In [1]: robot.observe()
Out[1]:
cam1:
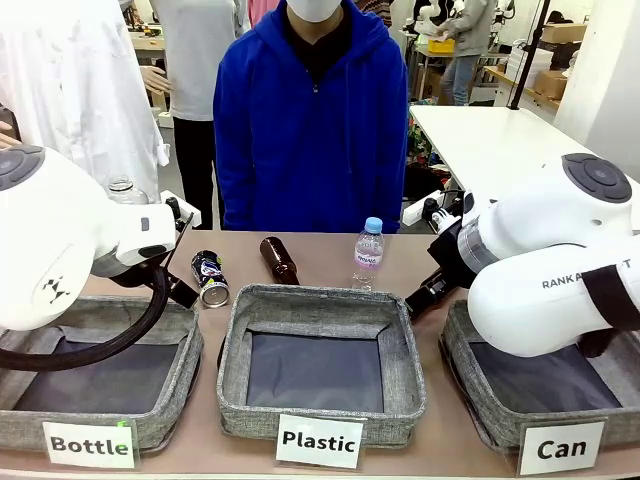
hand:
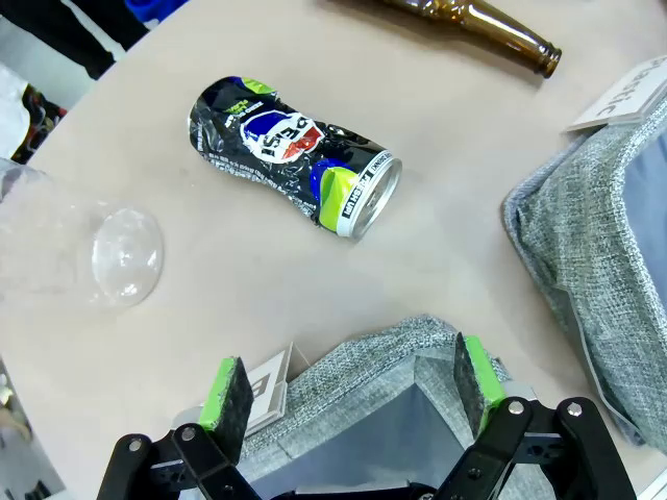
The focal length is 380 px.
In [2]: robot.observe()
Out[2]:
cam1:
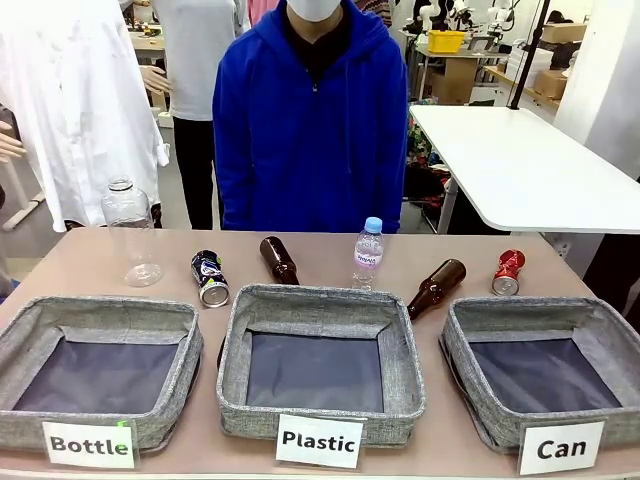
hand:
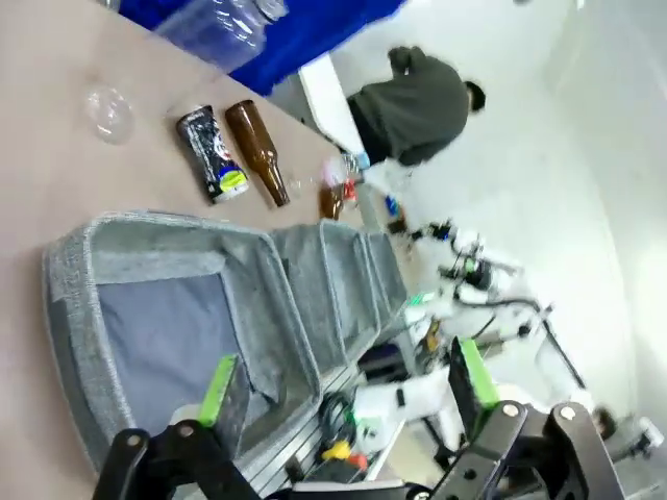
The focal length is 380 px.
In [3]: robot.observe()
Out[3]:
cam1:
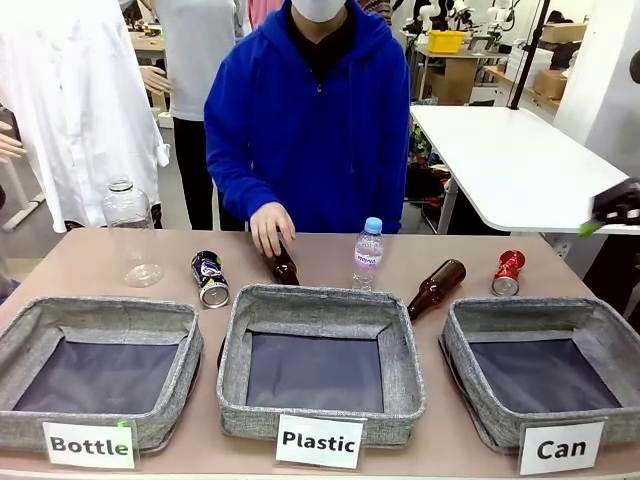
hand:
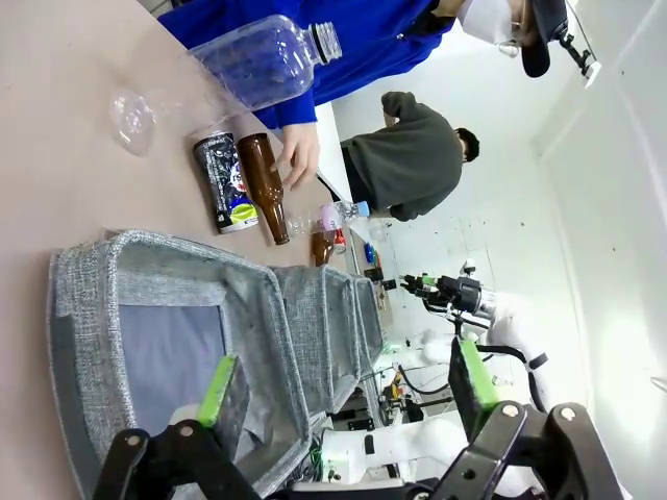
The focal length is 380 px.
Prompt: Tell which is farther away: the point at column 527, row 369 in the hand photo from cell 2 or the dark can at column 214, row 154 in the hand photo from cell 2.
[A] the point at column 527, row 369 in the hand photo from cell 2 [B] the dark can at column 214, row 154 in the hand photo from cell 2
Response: A

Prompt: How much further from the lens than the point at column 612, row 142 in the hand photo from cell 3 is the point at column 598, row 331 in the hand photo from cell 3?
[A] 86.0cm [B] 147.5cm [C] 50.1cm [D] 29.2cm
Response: A

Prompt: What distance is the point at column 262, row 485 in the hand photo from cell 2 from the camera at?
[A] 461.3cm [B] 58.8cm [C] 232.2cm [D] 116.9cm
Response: B

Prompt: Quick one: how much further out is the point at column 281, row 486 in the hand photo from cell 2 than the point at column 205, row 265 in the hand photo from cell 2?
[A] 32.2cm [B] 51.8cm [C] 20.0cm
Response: C

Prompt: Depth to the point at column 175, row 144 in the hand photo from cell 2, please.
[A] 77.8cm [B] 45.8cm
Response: B

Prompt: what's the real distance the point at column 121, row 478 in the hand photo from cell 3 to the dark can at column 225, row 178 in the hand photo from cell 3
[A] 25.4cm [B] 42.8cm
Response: B

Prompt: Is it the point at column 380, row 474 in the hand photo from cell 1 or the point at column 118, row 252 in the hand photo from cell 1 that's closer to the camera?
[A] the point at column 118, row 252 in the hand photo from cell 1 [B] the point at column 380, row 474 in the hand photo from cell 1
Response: B

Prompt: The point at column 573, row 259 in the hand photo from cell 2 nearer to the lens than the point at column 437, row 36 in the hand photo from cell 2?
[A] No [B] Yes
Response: A

